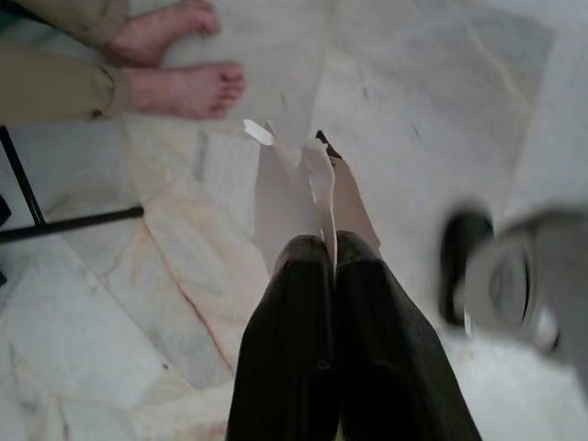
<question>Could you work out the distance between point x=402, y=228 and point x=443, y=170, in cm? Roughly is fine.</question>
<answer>11</answer>
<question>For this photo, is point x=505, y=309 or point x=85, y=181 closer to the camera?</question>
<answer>point x=505, y=309</answer>
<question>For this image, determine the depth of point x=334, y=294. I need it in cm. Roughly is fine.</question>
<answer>7</answer>
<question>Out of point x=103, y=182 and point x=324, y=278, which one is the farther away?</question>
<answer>point x=103, y=182</answer>
